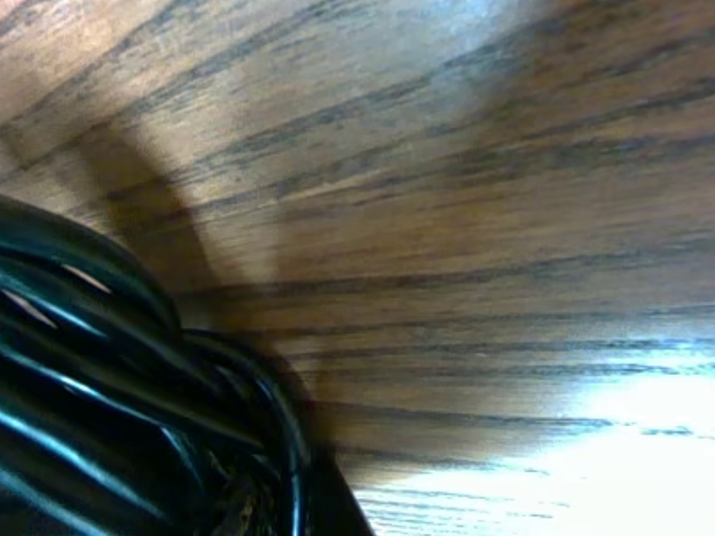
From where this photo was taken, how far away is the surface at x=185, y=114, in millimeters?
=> 65 mm
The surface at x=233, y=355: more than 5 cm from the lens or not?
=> Yes
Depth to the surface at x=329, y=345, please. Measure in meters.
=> 0.078 m
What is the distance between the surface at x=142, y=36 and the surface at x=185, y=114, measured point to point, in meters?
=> 0.009 m
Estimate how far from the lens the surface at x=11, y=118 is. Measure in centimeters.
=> 7.3 cm
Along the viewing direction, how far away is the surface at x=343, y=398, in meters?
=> 0.084 m
